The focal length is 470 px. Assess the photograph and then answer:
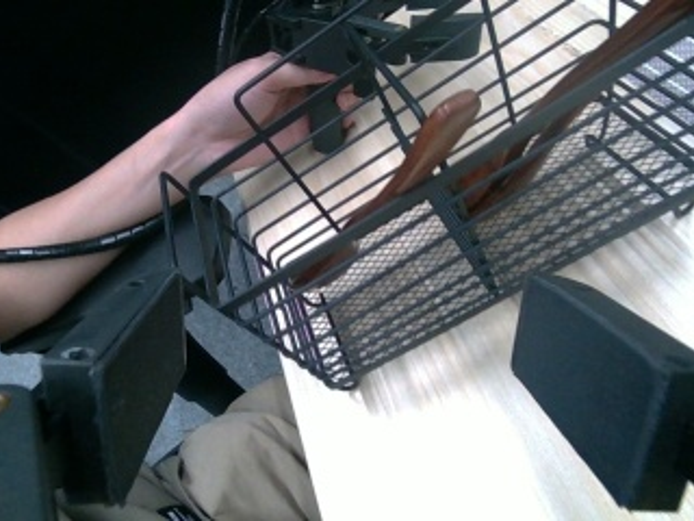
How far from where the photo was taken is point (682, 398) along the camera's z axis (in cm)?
6.7

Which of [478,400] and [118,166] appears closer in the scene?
[478,400]

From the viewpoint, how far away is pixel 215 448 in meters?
0.374

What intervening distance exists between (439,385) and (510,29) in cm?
26.6

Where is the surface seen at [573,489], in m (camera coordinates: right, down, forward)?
(0.097, 0.098, 0.211)

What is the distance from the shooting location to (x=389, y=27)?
0.863ft

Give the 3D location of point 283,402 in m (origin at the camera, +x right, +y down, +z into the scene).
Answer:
(-0.056, 0.123, 0.406)

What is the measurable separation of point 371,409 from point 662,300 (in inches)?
5.93

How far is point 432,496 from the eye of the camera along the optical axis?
0.761ft

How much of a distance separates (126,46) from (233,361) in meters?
0.723

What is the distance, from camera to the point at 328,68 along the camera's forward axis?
28.7 centimetres

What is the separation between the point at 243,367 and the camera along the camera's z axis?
1034 millimetres

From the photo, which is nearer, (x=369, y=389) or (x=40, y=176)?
(x=369, y=389)

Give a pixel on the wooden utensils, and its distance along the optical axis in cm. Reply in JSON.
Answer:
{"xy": [434, 142], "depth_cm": 14.5}

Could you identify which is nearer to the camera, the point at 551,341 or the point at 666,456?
the point at 666,456

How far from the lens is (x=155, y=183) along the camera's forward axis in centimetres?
32.8

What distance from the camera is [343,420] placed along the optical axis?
0.880 ft

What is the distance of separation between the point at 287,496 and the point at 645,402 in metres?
0.343
